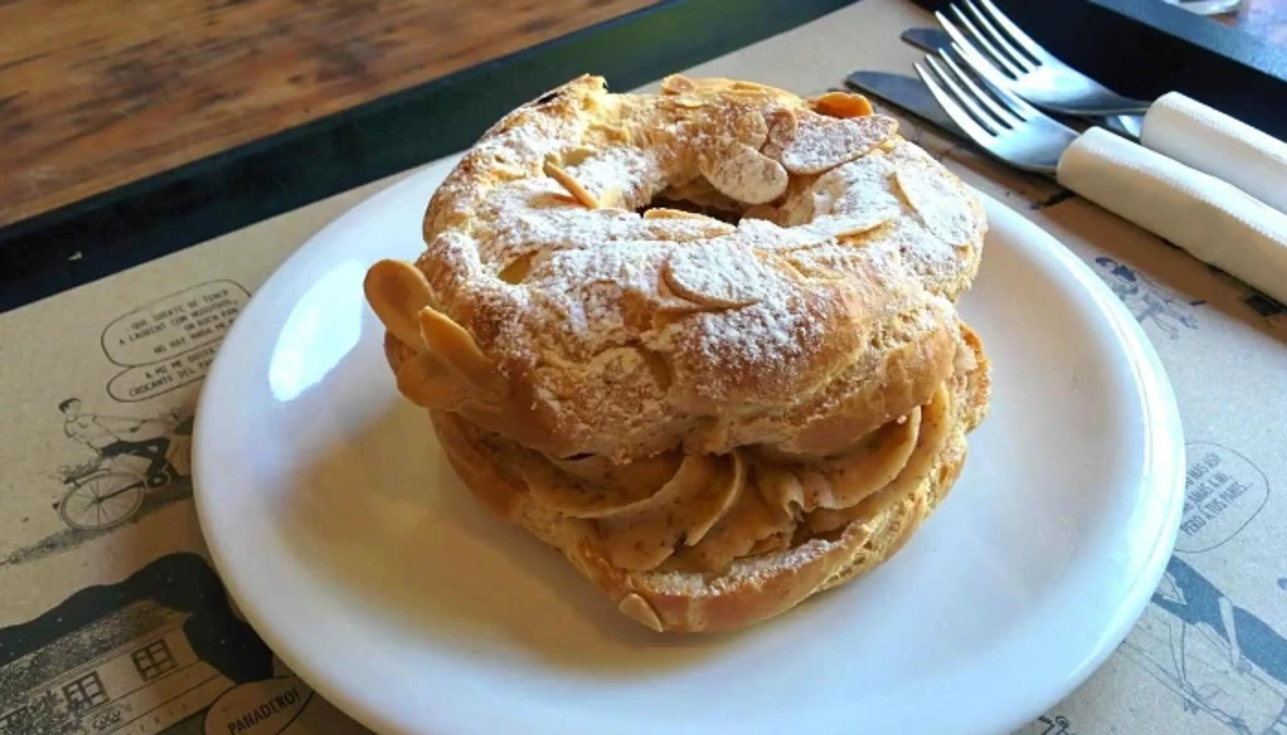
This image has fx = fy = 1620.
Could you figure out which of the spot at pixel (1133, 195) and the spot at pixel (379, 463) is farther away? Reply in plain English.
As for the spot at pixel (1133, 195) and the spot at pixel (379, 463), the farther away is the spot at pixel (1133, 195).
depth of the paris-brest pastry
Measure in centimeters. Reply in plain English.
The estimated depth of the paris-brest pastry from the camera is 27.7 cm.
What's the camera's distance to the spot at pixel (751, 373)? Measure in centimeters. Reply in plain English.
In camera coordinates, the spot at pixel (751, 373) has a depth of 27.5 cm.
10 cm — is the spot at pixel (175, 587) closer than that to the camera?
No.
Now find how far the paris-brest pastry located at (697, 340) is from the spot at pixel (379, 463). Measure in centimeters. Reply in plain English.
Between the spot at pixel (379, 463) and the paris-brest pastry located at (697, 340), the distance is 8.3 cm.
how far apart the spot at pixel (175, 587) and the spot at pixel (1133, 195)
Measure in centimeters. Reply in plain English.
The distance separating the spot at pixel (175, 587) and the spot at pixel (1133, 195) is roughly 25.0 cm.
